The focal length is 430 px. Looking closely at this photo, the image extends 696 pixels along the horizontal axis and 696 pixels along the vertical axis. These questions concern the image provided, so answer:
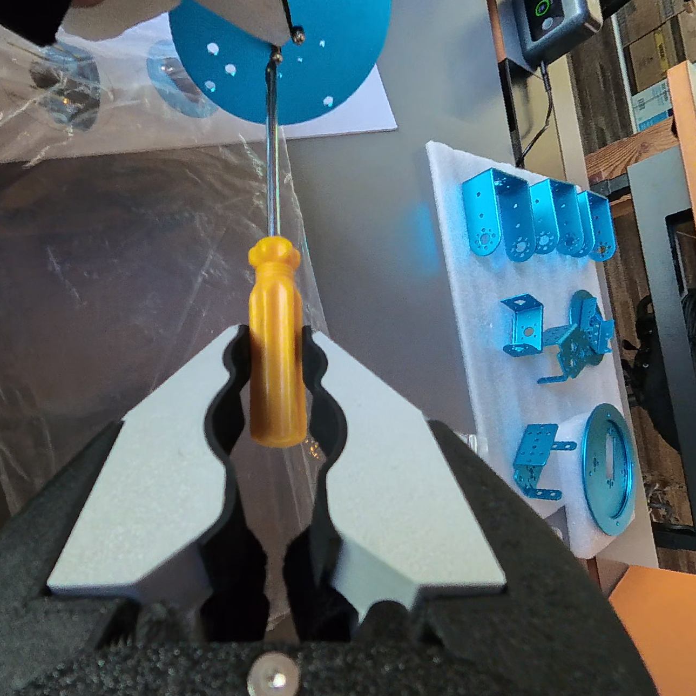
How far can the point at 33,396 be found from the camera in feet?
0.49

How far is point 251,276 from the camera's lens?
229mm

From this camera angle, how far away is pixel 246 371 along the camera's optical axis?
0.12 m

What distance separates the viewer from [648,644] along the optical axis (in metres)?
0.38

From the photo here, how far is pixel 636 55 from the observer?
3.71 m

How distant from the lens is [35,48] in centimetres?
17.4

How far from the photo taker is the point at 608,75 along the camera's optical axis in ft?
11.57

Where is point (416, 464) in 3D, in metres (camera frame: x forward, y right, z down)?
(0.085, 0.012, 0.023)

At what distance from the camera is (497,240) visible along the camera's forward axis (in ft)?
1.18

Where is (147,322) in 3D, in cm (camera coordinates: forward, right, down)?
(18.5, -9.2, -1.1)

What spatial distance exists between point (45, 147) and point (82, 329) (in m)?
0.08

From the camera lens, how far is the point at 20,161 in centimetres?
16.2

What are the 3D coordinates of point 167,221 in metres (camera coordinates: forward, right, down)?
(0.201, -0.088, -0.059)
